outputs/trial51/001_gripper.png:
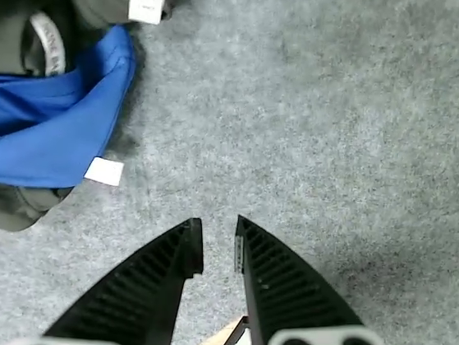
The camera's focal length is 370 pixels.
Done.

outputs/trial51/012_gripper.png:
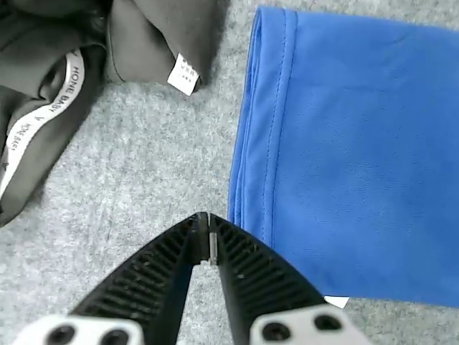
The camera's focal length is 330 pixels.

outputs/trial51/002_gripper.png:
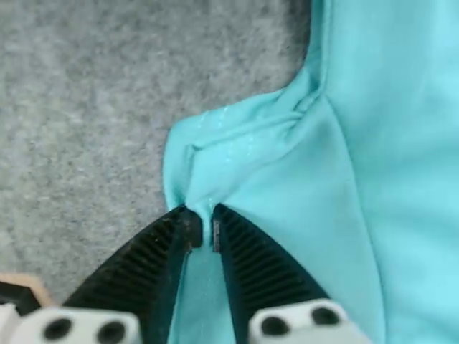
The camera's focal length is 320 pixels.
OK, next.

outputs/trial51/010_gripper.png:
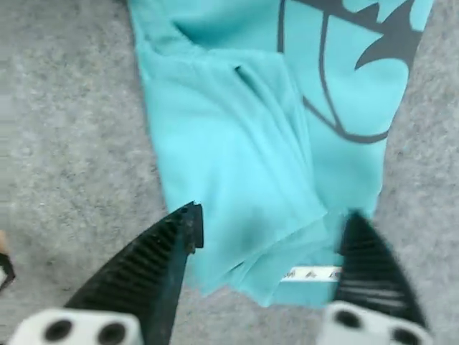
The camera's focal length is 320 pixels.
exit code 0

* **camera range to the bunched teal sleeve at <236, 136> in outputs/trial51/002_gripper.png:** 10.6cm
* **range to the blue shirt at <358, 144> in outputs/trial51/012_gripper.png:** 18.2cm
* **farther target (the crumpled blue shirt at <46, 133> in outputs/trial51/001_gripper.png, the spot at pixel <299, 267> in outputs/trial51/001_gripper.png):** the crumpled blue shirt at <46, 133> in outputs/trial51/001_gripper.png
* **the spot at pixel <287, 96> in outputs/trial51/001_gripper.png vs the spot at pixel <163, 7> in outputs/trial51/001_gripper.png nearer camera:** the spot at pixel <163, 7> in outputs/trial51/001_gripper.png
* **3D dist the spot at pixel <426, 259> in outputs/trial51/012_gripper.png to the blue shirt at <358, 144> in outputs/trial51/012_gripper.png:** 8.1cm
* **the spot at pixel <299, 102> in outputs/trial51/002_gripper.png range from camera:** 10.4cm
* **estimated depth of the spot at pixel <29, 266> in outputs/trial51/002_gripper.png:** 12.6cm
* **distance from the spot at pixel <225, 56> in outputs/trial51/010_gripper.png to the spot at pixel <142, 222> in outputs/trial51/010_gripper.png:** 11.3cm
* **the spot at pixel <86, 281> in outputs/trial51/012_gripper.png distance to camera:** 20.3cm
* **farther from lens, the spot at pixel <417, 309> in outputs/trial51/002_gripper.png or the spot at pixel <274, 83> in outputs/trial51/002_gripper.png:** the spot at pixel <417, 309> in outputs/trial51/002_gripper.png
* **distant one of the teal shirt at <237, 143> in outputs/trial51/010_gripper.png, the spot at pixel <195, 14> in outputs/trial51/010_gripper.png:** the teal shirt at <237, 143> in outputs/trial51/010_gripper.png
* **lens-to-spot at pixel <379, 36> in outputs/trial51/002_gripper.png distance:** 9.6cm
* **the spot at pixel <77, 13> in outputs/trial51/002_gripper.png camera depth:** 9.2cm
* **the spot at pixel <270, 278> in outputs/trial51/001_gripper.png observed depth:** 9.9cm
